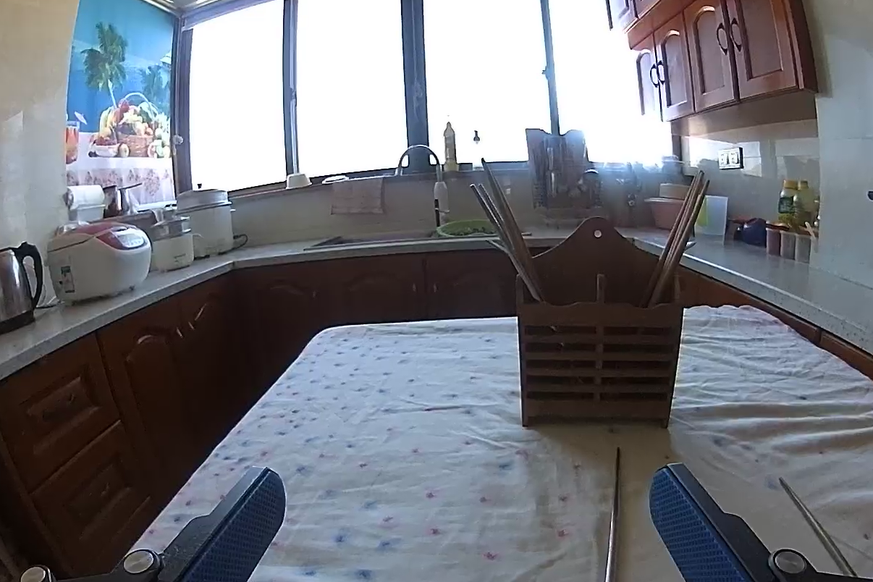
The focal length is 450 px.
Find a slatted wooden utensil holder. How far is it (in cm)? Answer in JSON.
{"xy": [599, 356], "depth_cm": 37.4}
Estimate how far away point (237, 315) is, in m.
1.50
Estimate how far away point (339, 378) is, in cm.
53.3
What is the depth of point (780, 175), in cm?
119.3
